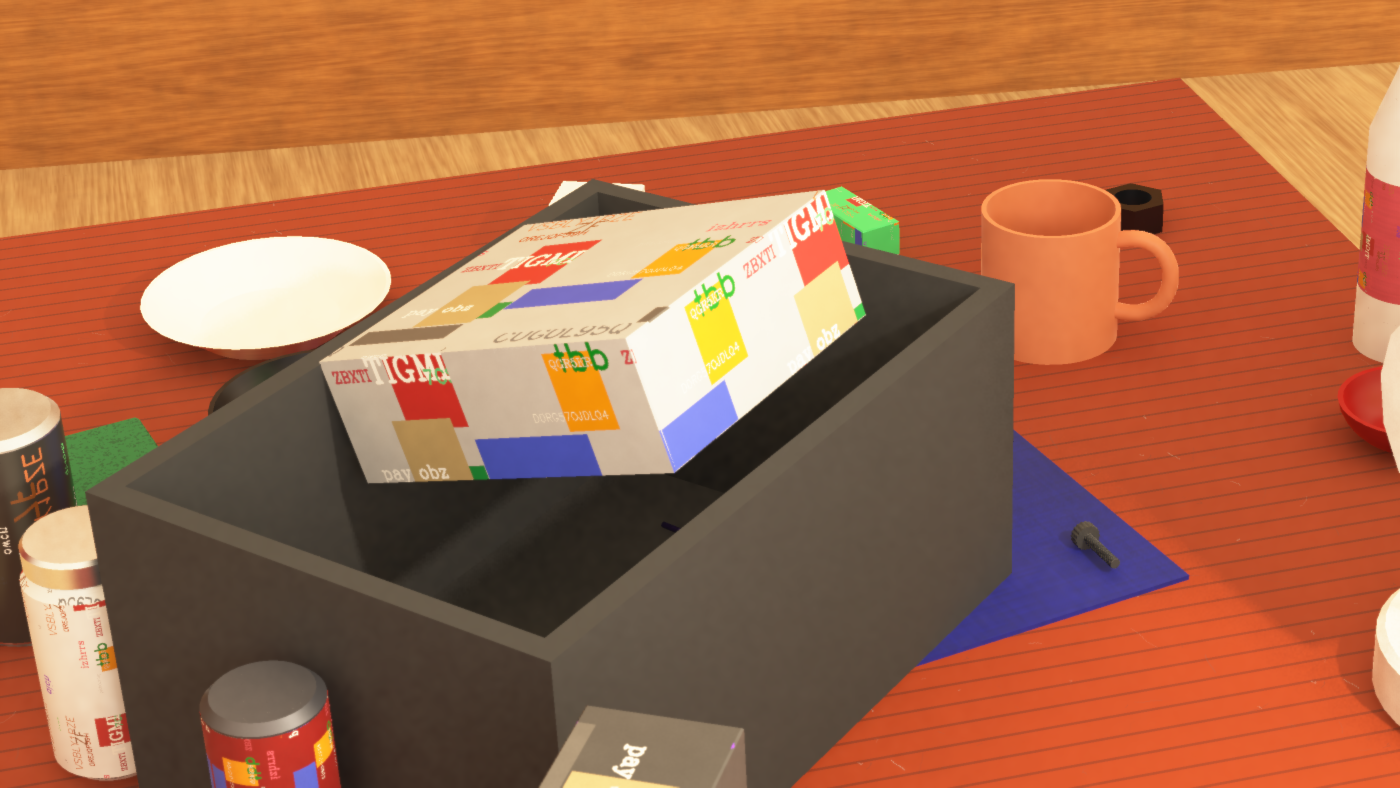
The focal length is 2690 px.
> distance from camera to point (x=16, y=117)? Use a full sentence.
From the viewpoint of this photo, point (x=16, y=117) is 12.5 ft away.
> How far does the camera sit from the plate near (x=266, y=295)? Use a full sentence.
Seen from the camera, the plate near (x=266, y=295) lies at a depth of 5.7 ft.
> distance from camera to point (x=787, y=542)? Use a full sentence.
In this image, the depth of point (x=787, y=542) is roughly 3.9 ft.
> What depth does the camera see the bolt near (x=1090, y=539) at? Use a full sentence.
Along the camera's viewing axis, the bolt near (x=1090, y=539) is 4.7 ft out.
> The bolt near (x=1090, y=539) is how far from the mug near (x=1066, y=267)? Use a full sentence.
The mug near (x=1066, y=267) and the bolt near (x=1090, y=539) sit about 0.7 ft from each other.
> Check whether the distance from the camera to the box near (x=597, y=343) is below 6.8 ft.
yes
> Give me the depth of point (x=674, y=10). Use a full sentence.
The photo places point (x=674, y=10) at a depth of 12.5 ft.
